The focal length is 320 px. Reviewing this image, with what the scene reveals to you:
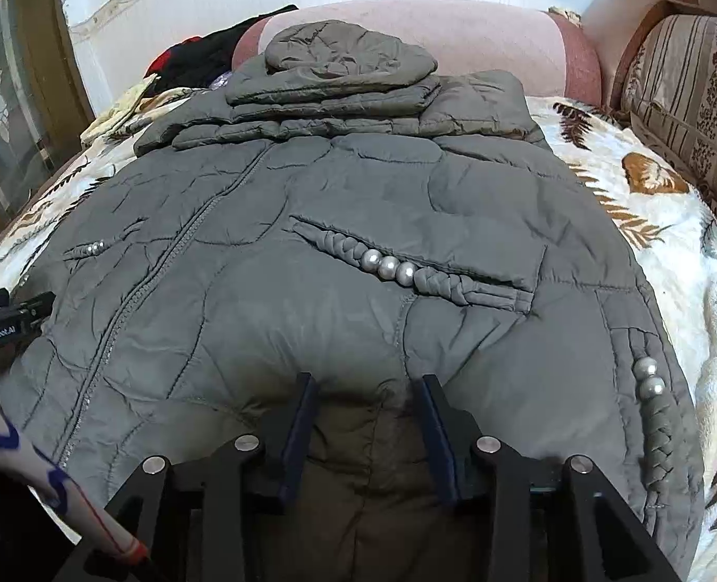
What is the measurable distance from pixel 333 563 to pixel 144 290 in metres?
0.159

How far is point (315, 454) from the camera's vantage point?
9.6 cm

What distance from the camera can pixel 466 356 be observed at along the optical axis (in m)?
0.114

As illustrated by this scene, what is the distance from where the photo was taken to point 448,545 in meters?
0.071

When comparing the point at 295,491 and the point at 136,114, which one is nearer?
the point at 295,491

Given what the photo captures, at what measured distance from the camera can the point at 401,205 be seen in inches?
7.20

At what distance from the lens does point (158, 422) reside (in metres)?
0.097

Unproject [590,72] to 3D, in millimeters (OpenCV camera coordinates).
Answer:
(465, -451, 404)

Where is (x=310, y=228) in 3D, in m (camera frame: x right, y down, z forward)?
(-0.026, -0.035, 0.175)

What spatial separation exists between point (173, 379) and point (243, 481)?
0.069 m

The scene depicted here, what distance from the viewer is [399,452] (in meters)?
0.095

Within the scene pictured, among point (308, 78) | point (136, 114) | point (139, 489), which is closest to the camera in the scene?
point (139, 489)

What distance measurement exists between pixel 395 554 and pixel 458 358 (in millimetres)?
74

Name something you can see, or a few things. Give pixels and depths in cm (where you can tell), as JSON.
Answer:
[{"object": "pink bolster", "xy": [496, 40], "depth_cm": 42.6}, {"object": "zipper", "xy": [180, 243], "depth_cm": 17.8}, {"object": "striped cushion", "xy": [704, 113]}, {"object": "leaf-patterned blanket", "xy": [647, 211]}, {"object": "hood", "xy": [350, 52], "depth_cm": 29.9}, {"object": "jacket", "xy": [350, 233], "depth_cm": 16.6}]

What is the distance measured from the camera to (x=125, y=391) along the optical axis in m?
0.106

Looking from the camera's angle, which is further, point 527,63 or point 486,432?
point 527,63

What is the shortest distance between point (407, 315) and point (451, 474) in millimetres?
73

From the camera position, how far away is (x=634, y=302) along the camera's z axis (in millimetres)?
110
